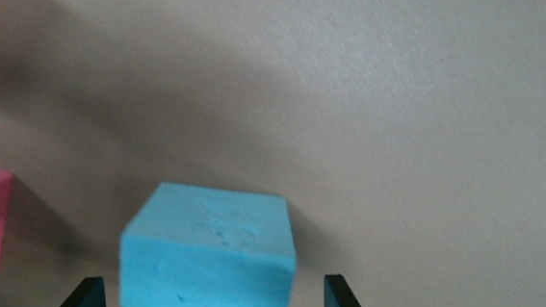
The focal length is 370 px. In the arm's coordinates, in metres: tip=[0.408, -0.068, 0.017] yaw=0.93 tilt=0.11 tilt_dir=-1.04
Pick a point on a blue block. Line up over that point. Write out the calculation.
Blue block: pixel (209, 253)
Where the gripper would land: (215, 280)
Gap right in the picture: about 0.002 m
Gap up in the picture: about 0.032 m
Picture right, in the arm's axes = (cos(yaw), sin(yaw)) = (cos(0.93), sin(0.93)) = (0.598, 0.802)
Picture up, in the arm's axes = (-sin(yaw), cos(yaw)) = (-0.802, 0.598)
Move = gap right * picture right + gap up * picture up = 0.002 * (0.598, 0.802) + 0.032 * (-0.802, 0.598) = (-0.024, 0.021) m
Target = tip + move = (0.408, -0.068) + (-0.024, 0.021) = (0.384, -0.047) m
Length of the move = sqrt((-0.024)^2 + 0.021^2) = 0.032 m
Lined up to begin with (within 0.02 m)? 0.032 >= 0.02, so no
